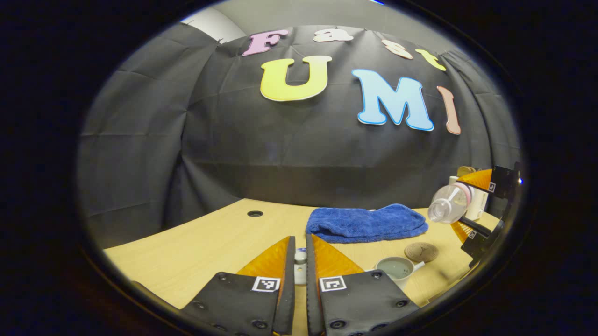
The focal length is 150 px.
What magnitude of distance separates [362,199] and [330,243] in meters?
0.320

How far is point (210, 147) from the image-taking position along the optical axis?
24.07 inches

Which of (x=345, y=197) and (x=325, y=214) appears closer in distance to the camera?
(x=325, y=214)

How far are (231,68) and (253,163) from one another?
628mm

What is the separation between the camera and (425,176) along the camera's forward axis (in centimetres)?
47.3

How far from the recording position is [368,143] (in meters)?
0.530

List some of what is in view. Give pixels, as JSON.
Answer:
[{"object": "lid", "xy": [301, 255]}]

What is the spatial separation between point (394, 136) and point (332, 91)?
1.104 feet

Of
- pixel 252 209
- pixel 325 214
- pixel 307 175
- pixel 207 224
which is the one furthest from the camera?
pixel 307 175

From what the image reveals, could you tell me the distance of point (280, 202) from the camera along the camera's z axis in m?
0.641

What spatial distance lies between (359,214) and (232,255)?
0.372 meters

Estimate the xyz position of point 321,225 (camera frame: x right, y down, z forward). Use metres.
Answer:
(0.058, 0.158, 0.357)

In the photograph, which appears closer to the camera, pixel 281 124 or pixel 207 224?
pixel 207 224

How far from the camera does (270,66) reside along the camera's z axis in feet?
1.912

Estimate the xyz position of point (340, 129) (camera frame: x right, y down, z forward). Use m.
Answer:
(0.163, -0.184, 0.548)

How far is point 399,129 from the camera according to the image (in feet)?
1.614

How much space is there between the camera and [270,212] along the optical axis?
0.518 metres

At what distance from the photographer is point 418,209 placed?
0.467 meters
